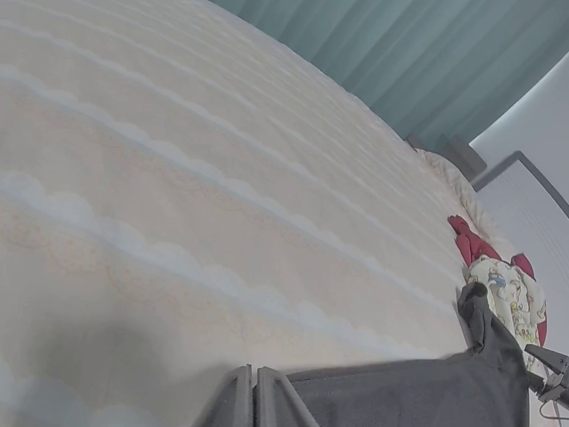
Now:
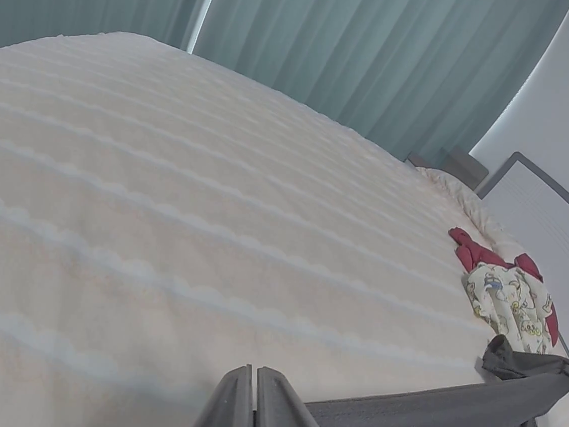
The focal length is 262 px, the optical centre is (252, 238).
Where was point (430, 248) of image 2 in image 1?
[435, 232]
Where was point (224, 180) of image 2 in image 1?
[215, 110]
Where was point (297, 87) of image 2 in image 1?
[302, 46]
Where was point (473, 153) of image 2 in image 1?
[473, 145]
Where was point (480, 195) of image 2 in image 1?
[476, 188]
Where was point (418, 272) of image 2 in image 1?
[426, 256]
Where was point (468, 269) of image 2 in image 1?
[468, 261]
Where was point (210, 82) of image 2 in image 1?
[209, 18]
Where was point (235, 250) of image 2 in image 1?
[221, 197]
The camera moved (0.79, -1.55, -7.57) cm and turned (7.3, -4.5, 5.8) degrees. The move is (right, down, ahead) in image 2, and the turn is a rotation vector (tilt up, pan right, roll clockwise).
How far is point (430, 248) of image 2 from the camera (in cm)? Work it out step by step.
Same point in image 1: (435, 232)
Lens distortion: too large to triangulate
Depth ≈ 49.6 cm
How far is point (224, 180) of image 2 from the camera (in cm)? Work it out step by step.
Same point in image 1: (215, 110)
Lens distortion: too large to triangulate
Depth ≈ 32.8 cm
